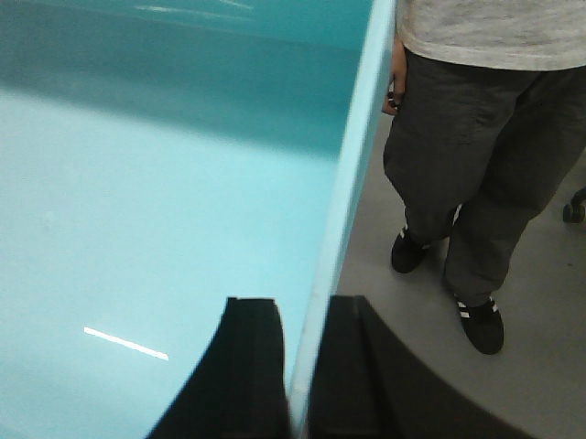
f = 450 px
How far does the camera sit from the point at (511, 301)?
A) 129.6 cm
B) 61.7 cm
A) 129.6 cm
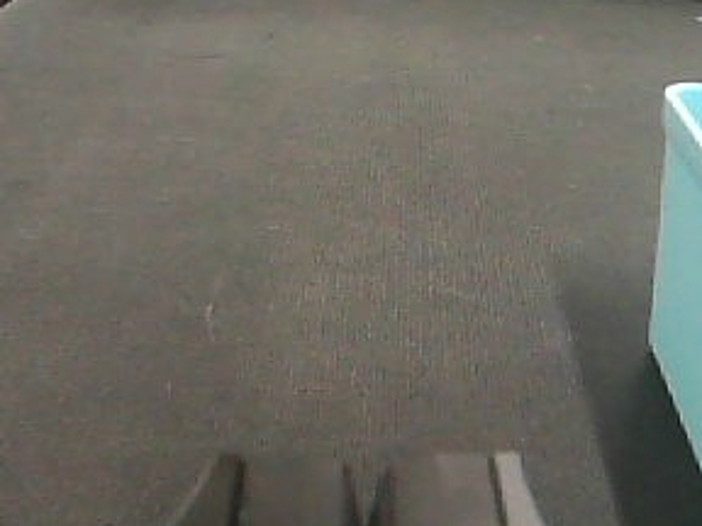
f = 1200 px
How far does the camera sit from the point at (435, 6)?
A) 55.7 cm
B) 96.3 cm
B) 96.3 cm
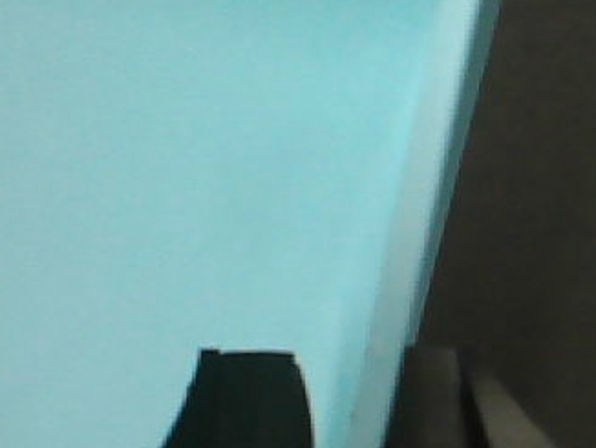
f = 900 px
How far does the camera sit from the point at (75, 205)?
A) 42.6 cm
B) 21.7 cm
B) 21.7 cm
